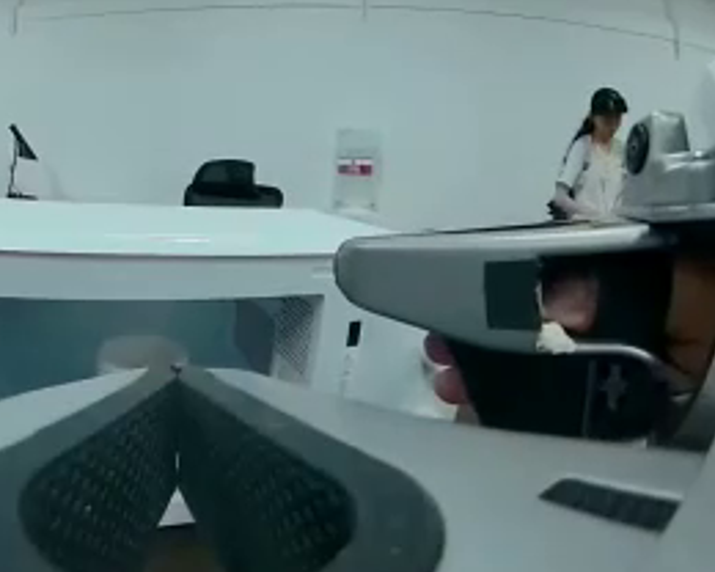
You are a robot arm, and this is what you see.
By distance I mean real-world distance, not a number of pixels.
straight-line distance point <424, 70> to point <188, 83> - 1.5 m
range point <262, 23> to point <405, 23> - 0.9 m
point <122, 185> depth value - 2.4 m
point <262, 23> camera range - 2.3 m
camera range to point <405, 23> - 2.4 m
